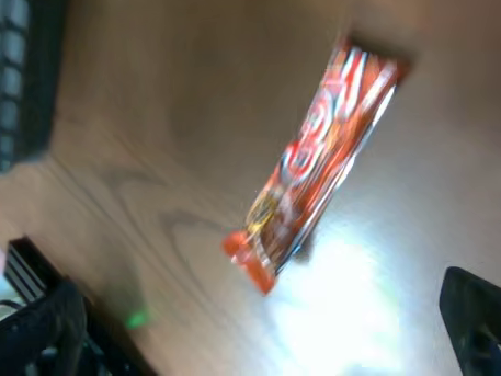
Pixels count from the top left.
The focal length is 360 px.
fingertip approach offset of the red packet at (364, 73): 13.9cm
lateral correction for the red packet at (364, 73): right
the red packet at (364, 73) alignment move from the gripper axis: right: 6.3cm / up: 4.0cm
